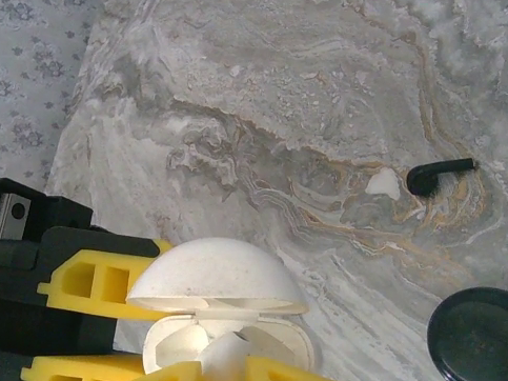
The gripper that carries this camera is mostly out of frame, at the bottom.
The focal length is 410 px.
[INFO] EE-frame delta to the white earbud: right 0.002 m, then up 0.005 m, then back 0.001 m
[INFO] left or right from the gripper to the black round disc: right
[INFO] remaining stroke from the jaw tips to the open case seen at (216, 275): 0.011 m
[INFO] the open case in-plane TCP correction: left 0.002 m, then up 0.020 m
[INFO] the black round disc depth: 0.174 m
